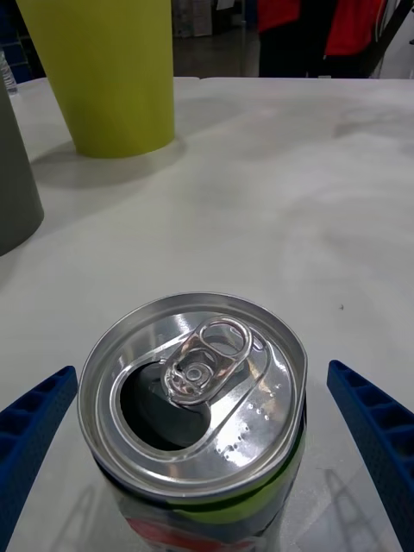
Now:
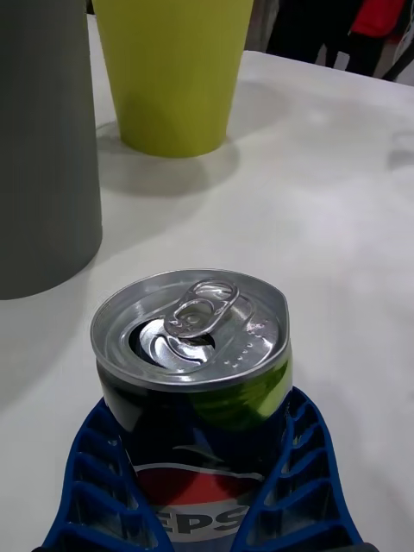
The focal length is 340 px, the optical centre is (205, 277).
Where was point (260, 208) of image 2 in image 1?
[201, 182]
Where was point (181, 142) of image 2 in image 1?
[126, 141]
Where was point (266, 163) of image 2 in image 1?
[212, 150]
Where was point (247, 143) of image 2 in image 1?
[195, 139]
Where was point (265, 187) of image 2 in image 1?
[208, 167]
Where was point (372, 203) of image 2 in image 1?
[314, 166]
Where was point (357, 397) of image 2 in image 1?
[283, 317]
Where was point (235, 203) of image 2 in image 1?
[176, 181]
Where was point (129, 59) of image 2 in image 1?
[62, 68]
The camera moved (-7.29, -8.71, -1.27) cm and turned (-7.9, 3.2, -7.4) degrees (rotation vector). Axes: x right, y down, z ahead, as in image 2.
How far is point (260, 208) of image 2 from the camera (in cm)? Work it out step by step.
Same point in image 1: (201, 182)
Lens distortion: small
With the camera's turn undone = (201, 182) rotated by (7.9, -3.2, 7.4) degrees = (197, 128)
Shift in y = 128 - 208 = -80 px
Pixels from centre = 128 - 277 = -149 px
Depth = (focal length · move down - pixels from centre · move ahead) / shift = (340 · (-8.71) - (-149) · (-1.27)) / (-80) = (-2961.4 - 189.23) / (-80) = -3150.63 / (-80) = 39.4 cm
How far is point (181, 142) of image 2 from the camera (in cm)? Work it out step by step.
Same point in image 1: (126, 141)
Lens distortion: small
With the camera's turn undone = (126, 141) rotated by (7.9, -3.2, 7.4) degrees = (122, 69)
Shift in y = 69 - 142 = -73 px
Pixels from centre = 69 - 277 = -208 px
Depth = (focal length · move down - pixels from centre · move ahead) / shift = (340 · (-8.71) - (-208) · (-1.27)) / (-73) = (-2961.4 - 264.16) / (-73) = -3225.56 / (-73) = 44.2 cm
